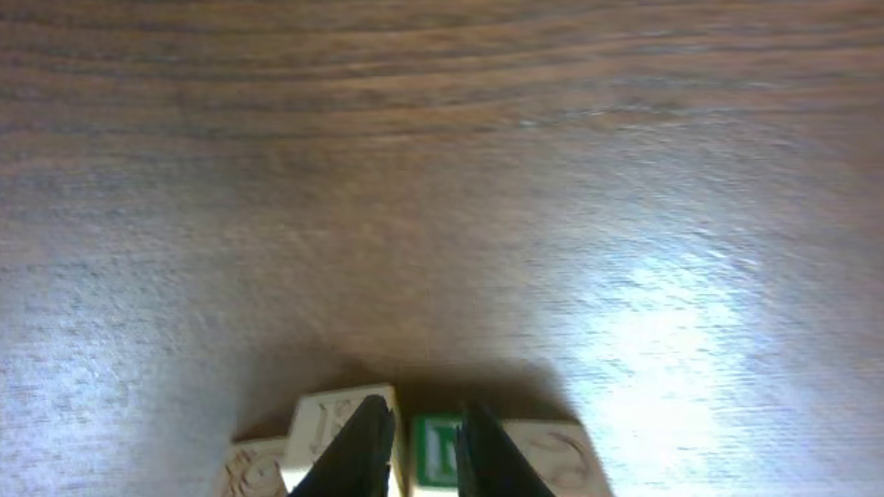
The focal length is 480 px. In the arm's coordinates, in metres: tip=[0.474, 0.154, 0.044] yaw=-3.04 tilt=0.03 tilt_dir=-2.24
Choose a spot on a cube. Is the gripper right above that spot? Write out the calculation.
Cube: at (325, 409)
Where the gripper would land: (417, 296)
Offset right in the image ~ -0.029 m
Offset up in the image ~ -0.037 m
Image right, in the arm's axes = (cos(yaw), sin(yaw)) = (cos(-3.04), sin(-3.04)) = (-0.995, -0.101)
Image up, in the arm's axes = (-sin(yaw), cos(yaw)) = (0.101, -0.995)
Move = offset right * image right + offset up * image up = -0.029 * (-0.995, -0.101) + (-0.037) * (0.101, -0.995) = (0.025, 0.040) m
Target = tip + move = (0.474, 0.154) + (0.025, 0.040) = (0.499, 0.194) m
Distance to move = sqrt(0.025**2 + 0.040**2) = 0.047 m
Lined up (within 0.02 m)? 0.047 >= 0.02, so no
